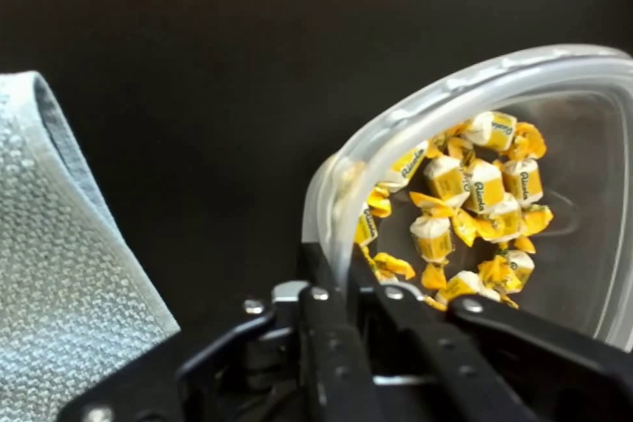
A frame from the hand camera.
Q: For my lab report, what is the width of the candy? Tell me briefly.
A: About 1.5 centimetres across.
Q: Report the depth value at the candy. Tell me briefly.
A: About 20.1 centimetres.
